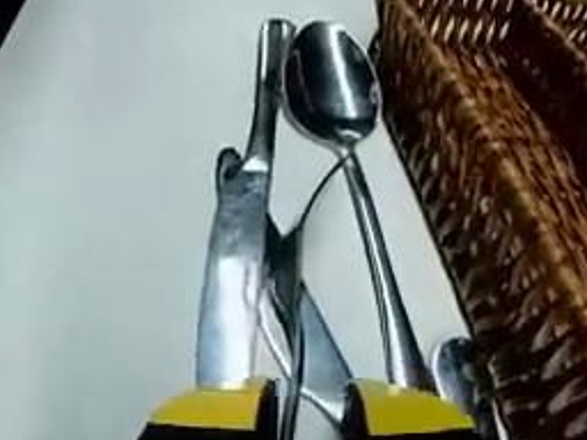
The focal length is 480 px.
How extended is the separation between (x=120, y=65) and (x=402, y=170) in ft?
0.496

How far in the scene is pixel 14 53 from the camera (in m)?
0.234

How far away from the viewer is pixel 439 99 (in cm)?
16.6

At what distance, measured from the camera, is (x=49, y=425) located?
4.91 inches

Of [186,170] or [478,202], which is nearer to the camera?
[478,202]

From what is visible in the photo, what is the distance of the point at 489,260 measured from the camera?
145mm

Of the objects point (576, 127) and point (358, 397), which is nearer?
point (358, 397)

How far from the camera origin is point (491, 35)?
247 millimetres

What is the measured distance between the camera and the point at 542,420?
0.118 metres

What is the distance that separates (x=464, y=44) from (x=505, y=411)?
20.2 centimetres

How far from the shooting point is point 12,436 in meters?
0.120

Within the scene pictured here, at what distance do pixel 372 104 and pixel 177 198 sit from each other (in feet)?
0.304

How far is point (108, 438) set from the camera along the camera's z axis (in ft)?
0.411

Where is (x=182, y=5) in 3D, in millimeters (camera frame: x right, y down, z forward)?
(-69, -130, 271)

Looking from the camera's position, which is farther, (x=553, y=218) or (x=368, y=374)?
(x=553, y=218)

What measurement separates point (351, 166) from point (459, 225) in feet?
0.180

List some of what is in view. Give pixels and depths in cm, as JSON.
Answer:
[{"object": "spoon", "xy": [338, 97], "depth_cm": 20.0}, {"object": "knife", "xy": [232, 271], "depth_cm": 16.3}]

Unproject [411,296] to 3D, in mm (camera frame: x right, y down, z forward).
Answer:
(41, 27, 163)
